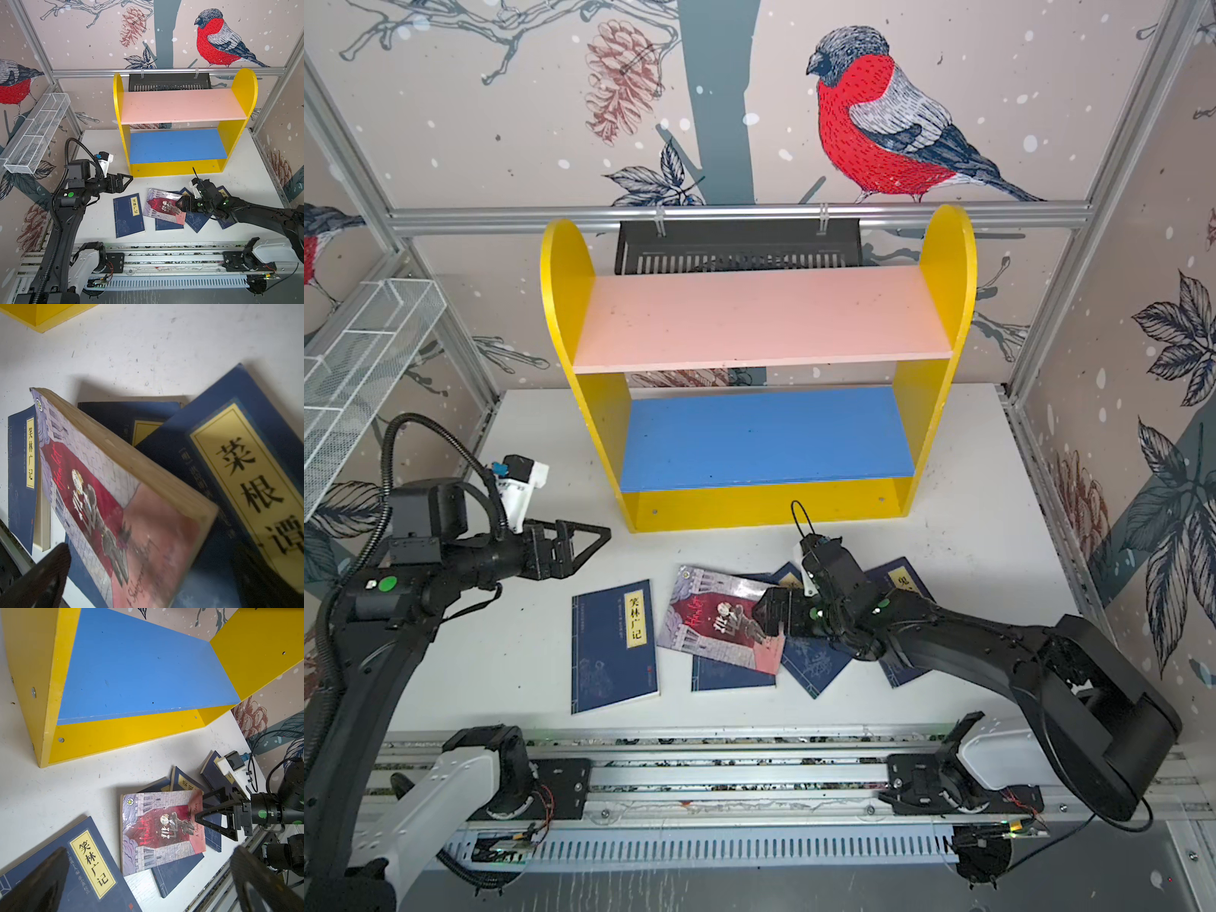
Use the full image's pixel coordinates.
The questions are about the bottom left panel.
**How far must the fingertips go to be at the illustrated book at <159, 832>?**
25.8 cm.

